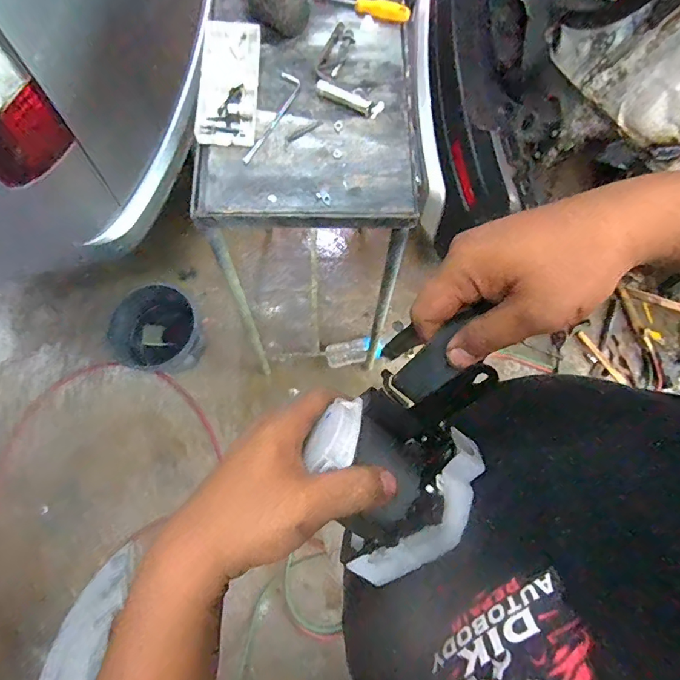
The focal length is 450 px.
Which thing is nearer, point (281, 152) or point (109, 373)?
point (281, 152)

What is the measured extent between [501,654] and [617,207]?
23.7 cm

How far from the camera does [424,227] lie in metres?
1.38

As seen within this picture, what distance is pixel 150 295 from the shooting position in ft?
4.39

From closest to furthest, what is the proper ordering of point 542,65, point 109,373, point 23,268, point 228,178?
point 228,178, point 542,65, point 23,268, point 109,373

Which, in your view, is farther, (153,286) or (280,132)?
(153,286)

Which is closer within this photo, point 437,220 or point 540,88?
point 540,88

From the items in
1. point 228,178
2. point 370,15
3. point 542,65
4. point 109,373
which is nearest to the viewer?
point 228,178

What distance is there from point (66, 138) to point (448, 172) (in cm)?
94.1

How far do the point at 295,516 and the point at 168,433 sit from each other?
1.28 metres

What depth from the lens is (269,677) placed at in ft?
3.89

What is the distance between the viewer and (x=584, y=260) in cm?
25.9

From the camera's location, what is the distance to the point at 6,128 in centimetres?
75.3

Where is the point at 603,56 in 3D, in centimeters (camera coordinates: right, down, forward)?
(52.4, -56.5, 91.0)

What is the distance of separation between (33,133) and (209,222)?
1.394ft

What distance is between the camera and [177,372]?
1.41 meters

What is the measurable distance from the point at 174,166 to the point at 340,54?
798 mm

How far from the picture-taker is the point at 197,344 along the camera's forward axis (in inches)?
55.54

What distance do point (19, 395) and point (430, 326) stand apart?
161.4cm

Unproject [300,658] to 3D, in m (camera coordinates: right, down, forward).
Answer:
(-0.110, 0.883, 1.225)

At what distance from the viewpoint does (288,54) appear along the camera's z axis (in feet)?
2.34

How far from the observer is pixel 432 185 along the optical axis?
4.348ft

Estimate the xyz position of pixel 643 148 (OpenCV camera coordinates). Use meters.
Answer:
(0.615, -0.388, 0.926)
